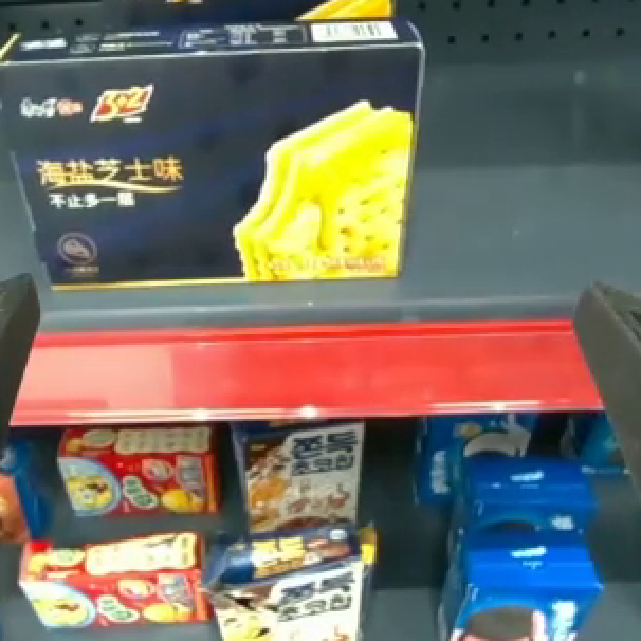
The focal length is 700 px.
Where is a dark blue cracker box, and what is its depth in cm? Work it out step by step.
Pixel: (208, 153)
Edges: (14, 162), (412, 147)
Size in pixels = sqrt((412 - 14)^2 + (162 - 147)^2) = 398 px
Real size ≈ 15.6 cm
Distance = focal length * real size / size in pixels = 700 * 15.6 / 398 = 27.4 cm
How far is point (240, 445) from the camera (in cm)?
58.5
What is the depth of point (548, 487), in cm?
55.5
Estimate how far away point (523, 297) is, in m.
0.30
